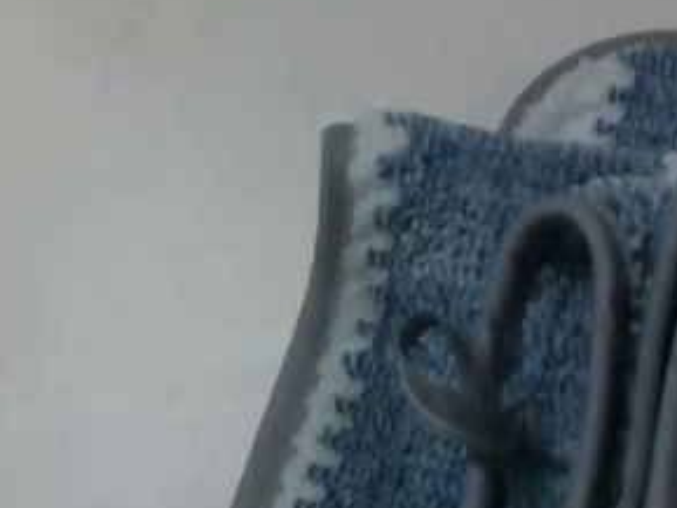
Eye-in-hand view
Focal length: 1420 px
pixel x=511, y=160/pixel x=237, y=19 farther from lens: pixel x=237, y=19
line length pixel x=237, y=19 to pixel x=507, y=298 (m): 0.12
greater camera distance (pixel x=242, y=275, pixel x=406, y=160): pixel x=242, y=275
more distant: pixel x=43, y=389 or pixel x=375, y=176: pixel x=43, y=389
pixel x=507, y=298 camera range (m): 0.23
pixel x=242, y=275 ↔ pixel x=375, y=176 distance (m): 0.05
